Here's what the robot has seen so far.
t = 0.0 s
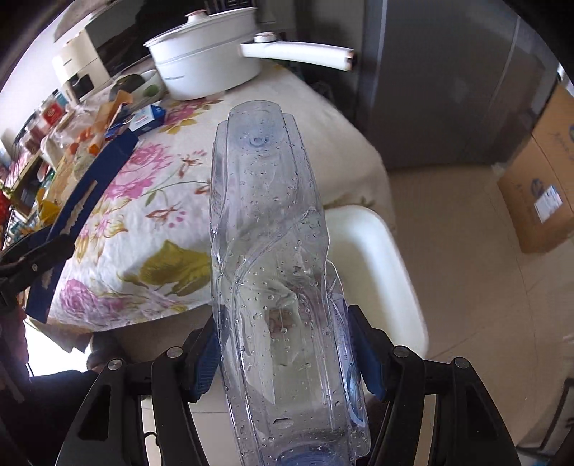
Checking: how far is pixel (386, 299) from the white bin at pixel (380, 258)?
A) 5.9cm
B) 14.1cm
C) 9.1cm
A
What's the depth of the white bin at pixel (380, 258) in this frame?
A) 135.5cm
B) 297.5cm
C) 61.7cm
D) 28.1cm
D
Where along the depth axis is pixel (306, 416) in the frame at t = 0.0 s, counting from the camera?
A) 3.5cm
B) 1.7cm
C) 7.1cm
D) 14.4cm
C
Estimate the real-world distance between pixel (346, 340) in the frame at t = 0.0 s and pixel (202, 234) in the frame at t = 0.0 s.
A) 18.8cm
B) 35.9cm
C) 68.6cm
A
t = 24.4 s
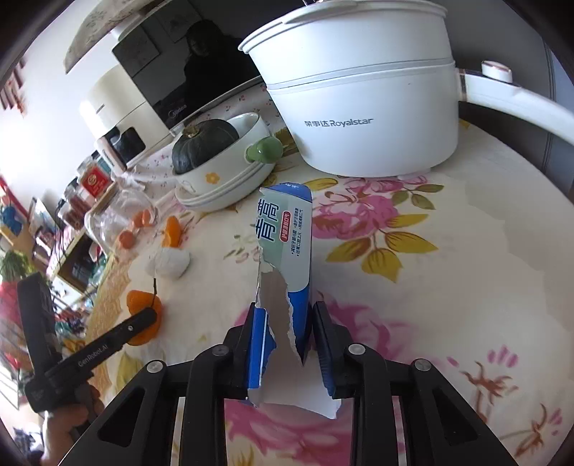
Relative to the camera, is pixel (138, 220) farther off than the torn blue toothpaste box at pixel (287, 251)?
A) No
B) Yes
B
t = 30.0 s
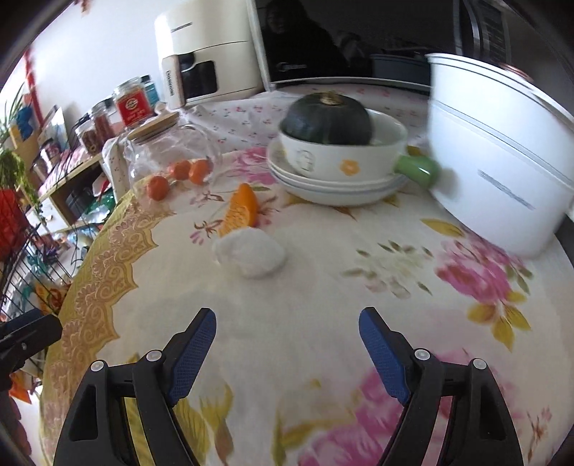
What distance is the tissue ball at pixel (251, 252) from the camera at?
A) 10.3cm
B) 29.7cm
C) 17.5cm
C
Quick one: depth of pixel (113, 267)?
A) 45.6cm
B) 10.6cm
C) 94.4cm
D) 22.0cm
D
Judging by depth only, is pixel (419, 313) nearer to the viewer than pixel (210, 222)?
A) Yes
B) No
A
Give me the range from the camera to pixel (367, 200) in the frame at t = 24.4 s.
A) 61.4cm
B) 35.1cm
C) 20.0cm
C
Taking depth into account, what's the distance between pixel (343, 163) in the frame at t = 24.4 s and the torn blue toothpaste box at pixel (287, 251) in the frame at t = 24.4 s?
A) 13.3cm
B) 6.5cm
A
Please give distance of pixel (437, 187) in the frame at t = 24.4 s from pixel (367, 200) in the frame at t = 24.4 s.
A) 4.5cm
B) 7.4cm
B
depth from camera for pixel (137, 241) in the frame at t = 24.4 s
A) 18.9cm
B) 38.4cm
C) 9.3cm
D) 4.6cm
B
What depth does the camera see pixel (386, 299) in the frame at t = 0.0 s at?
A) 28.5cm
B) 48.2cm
A
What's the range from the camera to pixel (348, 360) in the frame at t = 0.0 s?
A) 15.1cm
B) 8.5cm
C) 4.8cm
B
